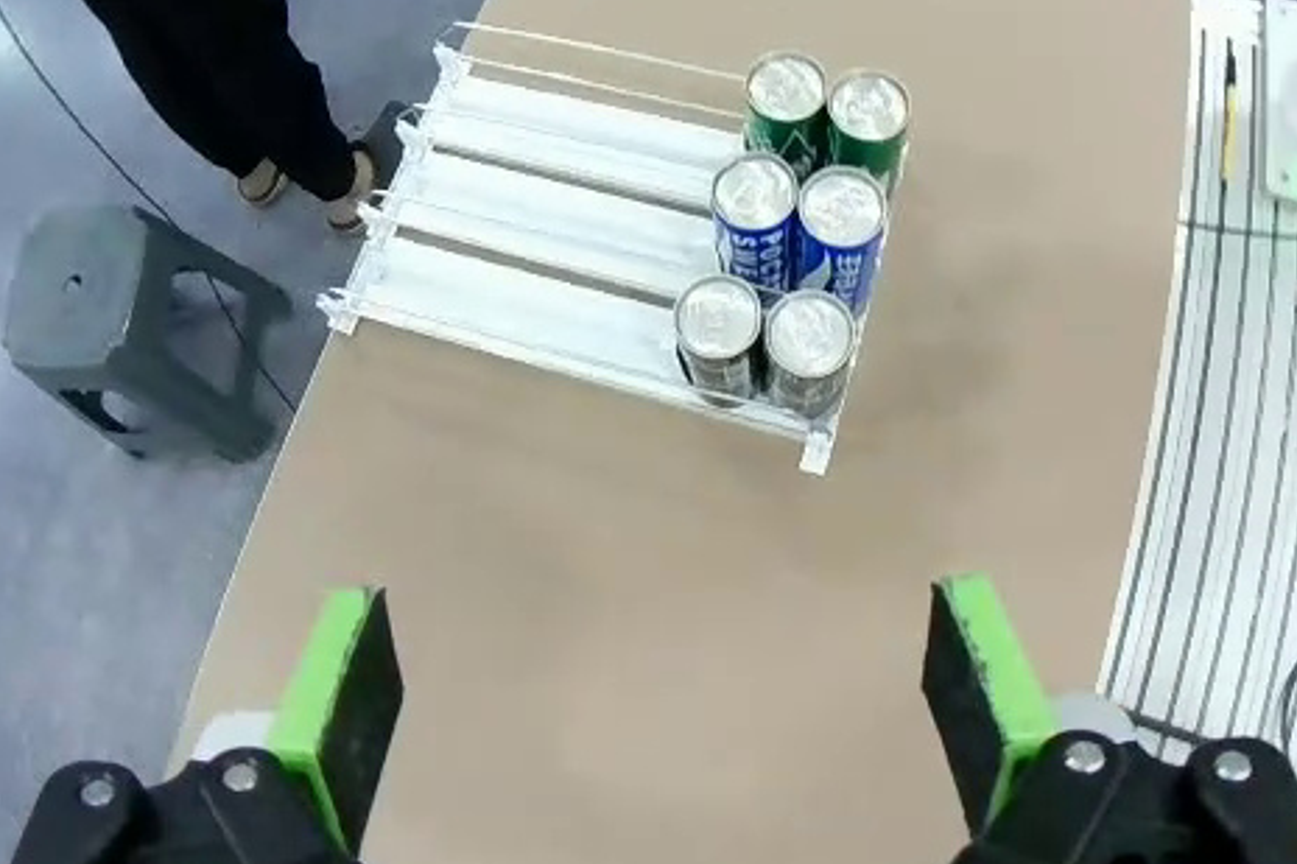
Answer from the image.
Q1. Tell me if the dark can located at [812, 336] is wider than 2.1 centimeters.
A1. yes

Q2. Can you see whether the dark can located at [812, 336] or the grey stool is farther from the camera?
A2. the grey stool

